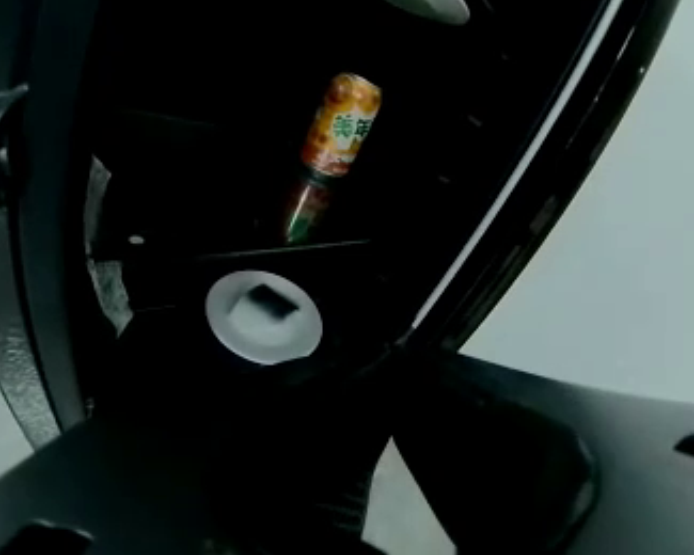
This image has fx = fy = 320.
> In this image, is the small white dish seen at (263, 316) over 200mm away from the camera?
yes
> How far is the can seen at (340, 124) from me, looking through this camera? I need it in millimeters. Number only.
302
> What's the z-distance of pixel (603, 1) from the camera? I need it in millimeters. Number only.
170
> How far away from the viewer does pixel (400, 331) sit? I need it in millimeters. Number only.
413
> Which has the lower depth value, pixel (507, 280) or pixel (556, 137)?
pixel (556, 137)
